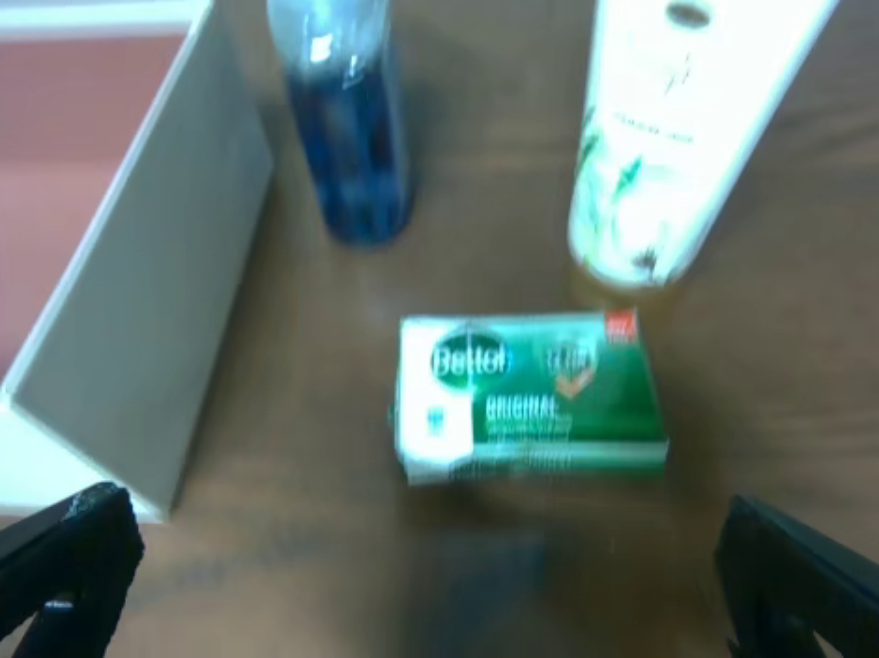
The estimated distance from the bottle at 331,19 to the green soap packet at 526,397 is 0.14 meters.
A gripper closing on the green soap packet at 526,397 needs an opening of about 0.05 meters.
The longest visible dimension of the green soap packet at 526,397 is 0.08 meters.
